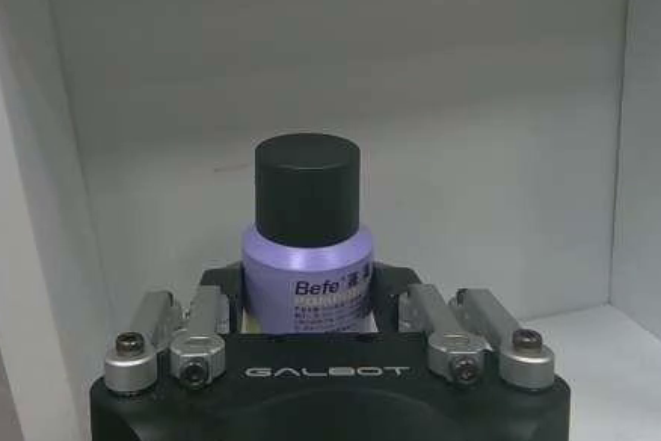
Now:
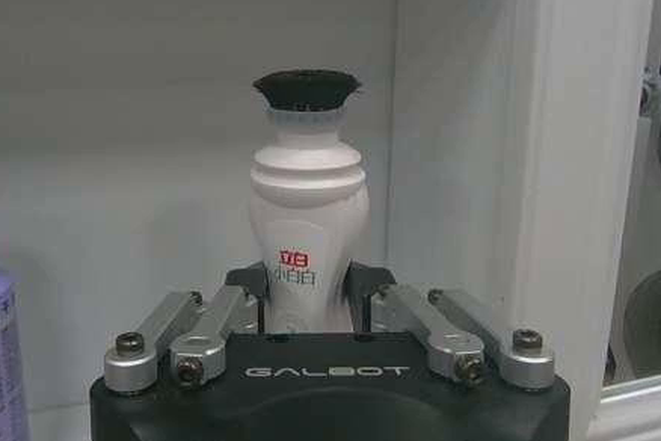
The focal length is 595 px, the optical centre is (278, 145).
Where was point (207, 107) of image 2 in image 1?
[447, 71]
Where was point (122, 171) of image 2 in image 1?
[371, 138]
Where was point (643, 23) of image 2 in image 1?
out of view
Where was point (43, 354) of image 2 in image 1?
hidden
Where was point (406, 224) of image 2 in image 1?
[649, 170]
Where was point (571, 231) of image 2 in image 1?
out of view
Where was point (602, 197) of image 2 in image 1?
out of view
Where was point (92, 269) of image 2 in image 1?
hidden
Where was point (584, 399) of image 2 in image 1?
out of view
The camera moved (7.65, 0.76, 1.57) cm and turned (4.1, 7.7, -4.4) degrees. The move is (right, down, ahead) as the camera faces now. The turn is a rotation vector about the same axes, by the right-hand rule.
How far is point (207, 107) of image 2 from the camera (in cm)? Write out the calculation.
In image 1: (447, 71)
Lens distortion: small
With the camera's turn undone = (447, 71) rotated by (-4.1, -7.7, 4.4) degrees = (366, 125)
Parallax in x = 366 − 207 = 159 px
Pixels from centre = 366 − 278 = 88 px
Depth = (focal length × move right − pixels from centre × move ahead) / parallax = (595 × 7.65 − 88 × 1.57) / 159 = (4551.75 − 138.16) / 159 = 4413.59 / 159 = 27.8 cm
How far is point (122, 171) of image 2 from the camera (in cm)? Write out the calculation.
In image 1: (371, 138)
Lens distortion: small
With the camera's turn undone = (371, 138) rotated by (-4.1, -7.7, 4.4) degrees = (289, 185)
Parallax in x = 289 − 122 = 167 px
Pixels from centre = 289 − 278 = 11 px
Depth = (focal length × move right − pixels from centre × move ahead) / parallax = (595 × 7.65 − 11 × 1.57) / 167 = (4551.75 − 17.27) / 167 = 4534.48 / 167 = 27.2 cm
